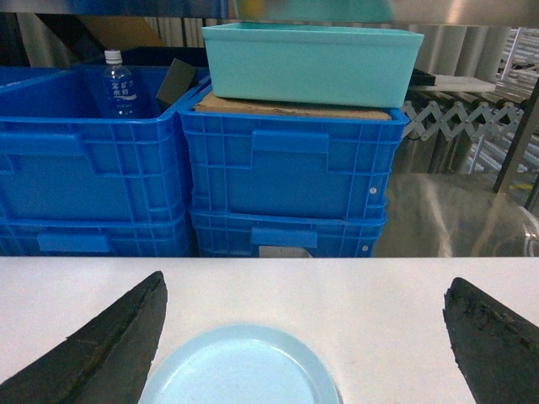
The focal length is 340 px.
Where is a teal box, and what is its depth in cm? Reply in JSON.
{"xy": [312, 63], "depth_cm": 48.4}
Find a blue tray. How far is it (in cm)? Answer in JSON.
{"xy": [240, 370], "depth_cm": 35.4}
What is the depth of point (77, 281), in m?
0.461
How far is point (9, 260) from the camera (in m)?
0.493
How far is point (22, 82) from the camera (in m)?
0.598
